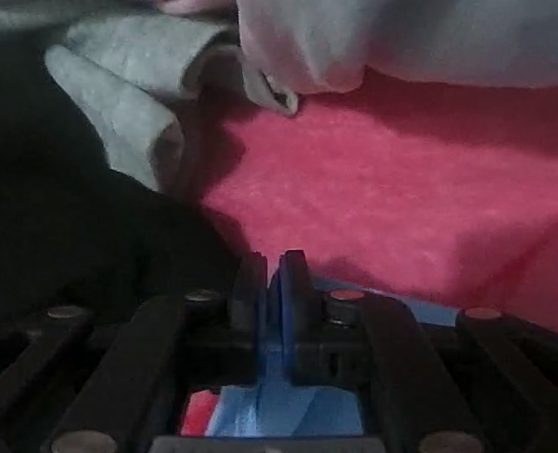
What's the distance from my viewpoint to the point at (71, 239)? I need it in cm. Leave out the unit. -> 19.0
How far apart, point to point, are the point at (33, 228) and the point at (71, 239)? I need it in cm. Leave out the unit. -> 1.3
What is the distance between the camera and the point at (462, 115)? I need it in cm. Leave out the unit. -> 17.0
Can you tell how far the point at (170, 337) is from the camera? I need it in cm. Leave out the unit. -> 8.7
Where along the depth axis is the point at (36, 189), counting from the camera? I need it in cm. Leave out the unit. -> 19.1
